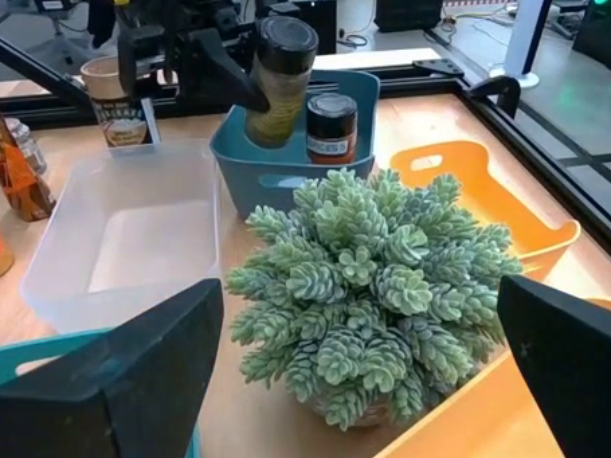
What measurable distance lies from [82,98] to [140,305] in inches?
15.69

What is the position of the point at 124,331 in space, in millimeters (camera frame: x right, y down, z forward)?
(-32, 18, 77)

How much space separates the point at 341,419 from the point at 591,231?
323 mm

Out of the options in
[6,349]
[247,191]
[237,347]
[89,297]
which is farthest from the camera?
[247,191]

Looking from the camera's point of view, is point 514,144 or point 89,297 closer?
point 89,297

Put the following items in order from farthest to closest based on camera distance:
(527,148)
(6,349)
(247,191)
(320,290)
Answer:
(527,148)
(247,191)
(6,349)
(320,290)

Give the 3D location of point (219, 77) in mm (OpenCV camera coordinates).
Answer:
(-69, -122, 349)

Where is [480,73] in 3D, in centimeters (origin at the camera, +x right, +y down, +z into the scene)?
(112.7, -100.4, 277.0)

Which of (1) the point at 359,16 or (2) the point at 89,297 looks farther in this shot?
(1) the point at 359,16

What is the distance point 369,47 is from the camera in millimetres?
3206

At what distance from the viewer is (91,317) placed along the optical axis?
0.282m

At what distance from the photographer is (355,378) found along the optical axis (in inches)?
7.69

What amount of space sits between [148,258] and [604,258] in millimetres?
397

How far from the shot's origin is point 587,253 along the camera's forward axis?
0.372 m

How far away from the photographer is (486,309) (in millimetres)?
199

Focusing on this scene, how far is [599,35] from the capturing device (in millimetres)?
2880

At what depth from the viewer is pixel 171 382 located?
0.081 metres

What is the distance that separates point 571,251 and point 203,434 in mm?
331

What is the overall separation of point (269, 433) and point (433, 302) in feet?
0.460

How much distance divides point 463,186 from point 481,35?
353.5cm

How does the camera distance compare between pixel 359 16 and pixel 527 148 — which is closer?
pixel 527 148

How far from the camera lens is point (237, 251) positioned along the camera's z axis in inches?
15.29

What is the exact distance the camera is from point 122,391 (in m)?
0.065
